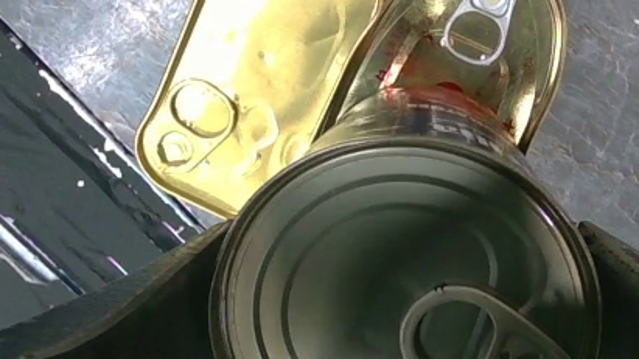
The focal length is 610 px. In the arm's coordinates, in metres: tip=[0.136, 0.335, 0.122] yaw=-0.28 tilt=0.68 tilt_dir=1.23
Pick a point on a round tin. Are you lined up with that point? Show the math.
Round tin: at (405, 303)
Spot straight below the gripper: (402, 242)
Error right in the picture: about -0.001 m
Error up in the picture: about 0.001 m
Picture right, in the arm's axes = (cos(yaw), sin(yaw)) = (cos(-0.28), sin(-0.28)) = (0.961, -0.276)
Picture up, in the arm's axes = (-sin(yaw), cos(yaw)) = (0.276, 0.961)
Move = error right * picture right + error up * picture up = -0.001 * (0.961, -0.276) + 0.001 * (0.276, 0.961) = (-0.001, 0.001) m
Target = tip + move = (0.136, 0.335) + (-0.001, 0.001) = (0.135, 0.336) m
Length of the move = sqrt((-0.001)^2 + 0.001^2) = 0.001 m
Lined up (within 0.02 m)? 0.001 < 0.02, so yes
